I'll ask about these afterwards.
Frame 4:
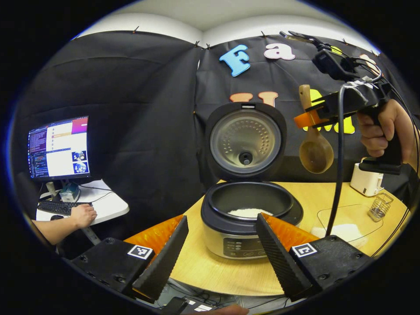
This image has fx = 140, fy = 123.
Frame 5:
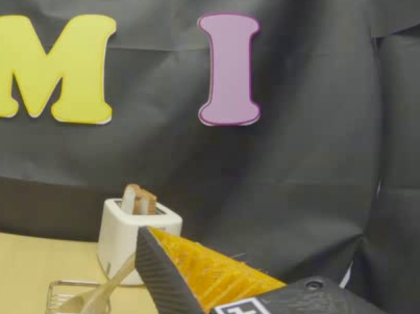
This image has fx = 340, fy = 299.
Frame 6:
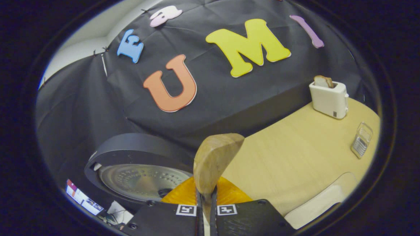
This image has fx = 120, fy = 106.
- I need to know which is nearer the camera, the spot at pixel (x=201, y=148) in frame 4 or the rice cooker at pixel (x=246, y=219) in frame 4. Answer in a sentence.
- Looking at the spot at pixel (x=201, y=148) in frame 4 and the rice cooker at pixel (x=246, y=219) in frame 4, what sits nearer the lens is the rice cooker at pixel (x=246, y=219) in frame 4.
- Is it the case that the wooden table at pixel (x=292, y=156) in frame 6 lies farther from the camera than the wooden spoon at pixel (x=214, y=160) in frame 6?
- yes
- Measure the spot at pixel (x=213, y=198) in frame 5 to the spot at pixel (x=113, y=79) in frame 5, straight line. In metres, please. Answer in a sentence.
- As the crow flies, the spot at pixel (x=213, y=198) in frame 5 to the spot at pixel (x=113, y=79) in frame 5 is 0.399 metres.
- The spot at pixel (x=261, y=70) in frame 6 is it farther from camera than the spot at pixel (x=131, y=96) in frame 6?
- no
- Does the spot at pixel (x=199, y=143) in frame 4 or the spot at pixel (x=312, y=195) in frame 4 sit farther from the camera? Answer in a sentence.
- Between the spot at pixel (x=199, y=143) in frame 4 and the spot at pixel (x=312, y=195) in frame 4, the object deeper in the scene is the spot at pixel (x=199, y=143) in frame 4.
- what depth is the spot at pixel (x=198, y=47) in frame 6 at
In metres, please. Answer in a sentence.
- Measured from the camera, the spot at pixel (x=198, y=47) in frame 6 is 0.508 metres away.
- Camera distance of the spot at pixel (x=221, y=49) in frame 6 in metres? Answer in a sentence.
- The distance from the camera to the spot at pixel (x=221, y=49) in frame 6 is 0.498 metres.
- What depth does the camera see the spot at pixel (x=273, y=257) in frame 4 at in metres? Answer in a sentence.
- Seen from the camera, the spot at pixel (x=273, y=257) in frame 4 lies at a depth of 0.071 metres.
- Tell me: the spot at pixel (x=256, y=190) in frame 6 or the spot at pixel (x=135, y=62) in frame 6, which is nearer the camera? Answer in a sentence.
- In the depth comparison of the spot at pixel (x=256, y=190) in frame 6 and the spot at pixel (x=135, y=62) in frame 6, the closer one is the spot at pixel (x=256, y=190) in frame 6.
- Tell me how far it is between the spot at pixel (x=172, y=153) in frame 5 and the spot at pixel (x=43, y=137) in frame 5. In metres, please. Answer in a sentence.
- In the real scene, the spot at pixel (x=172, y=153) in frame 5 and the spot at pixel (x=43, y=137) in frame 5 are separated by 0.307 metres, point to point.
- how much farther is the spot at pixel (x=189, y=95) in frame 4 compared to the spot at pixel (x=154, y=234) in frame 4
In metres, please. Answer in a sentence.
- With the spot at pixel (x=154, y=234) in frame 4 set to zero depth, the spot at pixel (x=189, y=95) in frame 4 sits at 0.791 metres.
